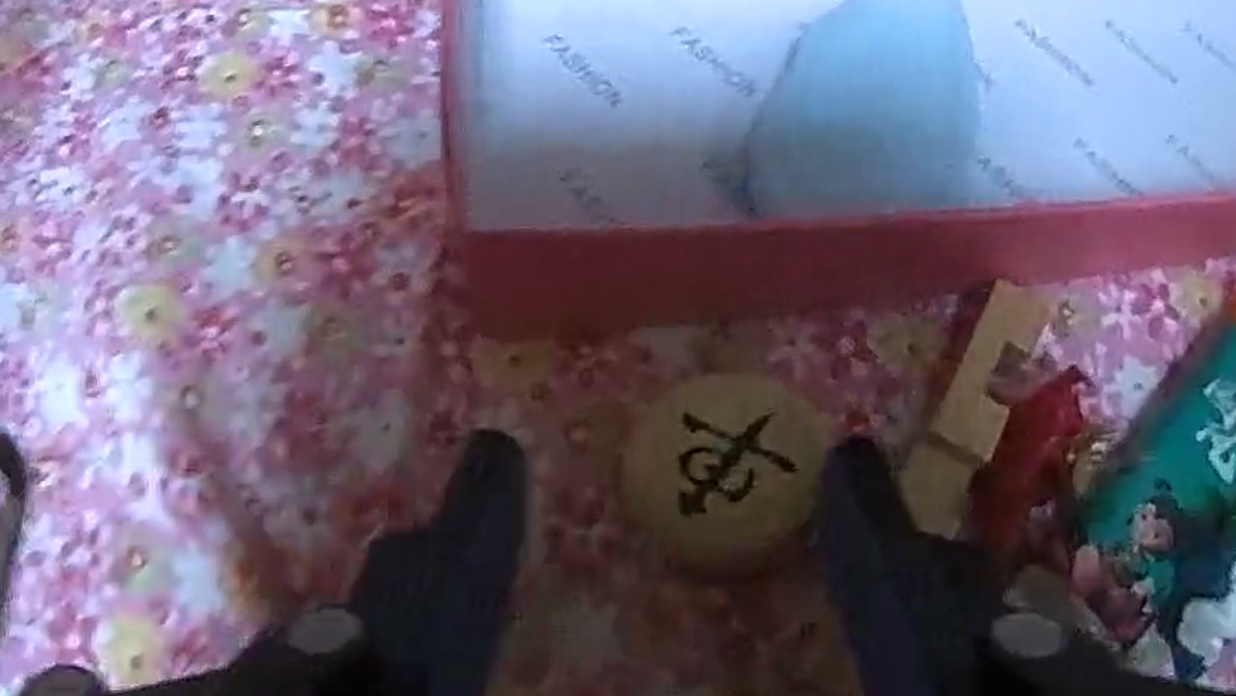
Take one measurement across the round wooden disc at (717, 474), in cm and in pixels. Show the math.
True span: about 3.1 cm
Edge pixels: (686, 569), (752, 372)
Span in the image = sqrt((752 - 686)^2 + (569 - 372)^2) = 208 px
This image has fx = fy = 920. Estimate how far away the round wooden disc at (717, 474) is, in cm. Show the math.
Distance from the camera = focal length * true span / span in the image = 920 * 3.1 / 208 = 13.7 cm
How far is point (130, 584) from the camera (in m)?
0.122
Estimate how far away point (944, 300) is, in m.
0.157
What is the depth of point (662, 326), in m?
0.152
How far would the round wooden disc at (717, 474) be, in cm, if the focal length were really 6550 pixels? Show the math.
Distance from the camera = focal length * true span / span in the image = 6550 * 3.1 / 208 = 97.6 cm
